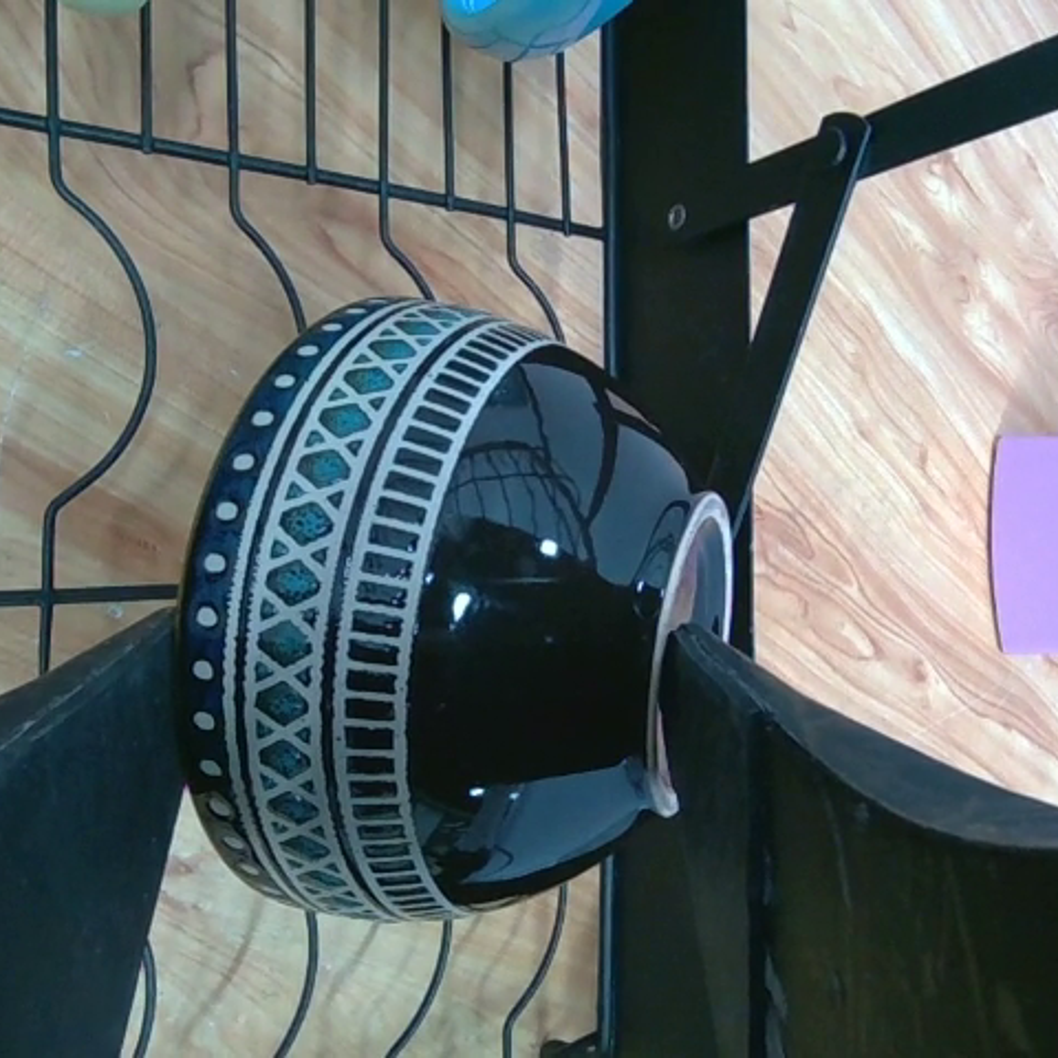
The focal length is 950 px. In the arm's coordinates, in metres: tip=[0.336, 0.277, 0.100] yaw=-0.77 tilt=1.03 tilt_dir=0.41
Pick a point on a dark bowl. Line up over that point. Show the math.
Dark bowl: at (510, 530)
Where the gripper would land: (426, 637)
Offset right in the picture ≈ -0.005 m (as if seen from straight overhead; perspective puts the point's pixel right of the landing spot)
Offset up in the picture ≈ 0.016 m
Picture right, in the arm's axes = (cos(yaw), sin(yaw)) = (cos(-0.77), sin(-0.77)) = (0.718, -0.696)
Picture up, in the arm's axes = (-sin(yaw), cos(yaw)) = (0.696, 0.718)
Move = offset right · picture right + offset up · picture up = -0.005 · (0.718, -0.696) + 0.016 · (0.696, 0.718) = (0.008, 0.015) m
Goal = tip + move = (0.336, 0.277) + (0.008, 0.015) = (0.344, 0.292) m
Distance to move = √(0.008² + 0.015²) = 0.017 m
Lined up to begin with (within 0.02 m)? 0.017 < 0.02, so yes
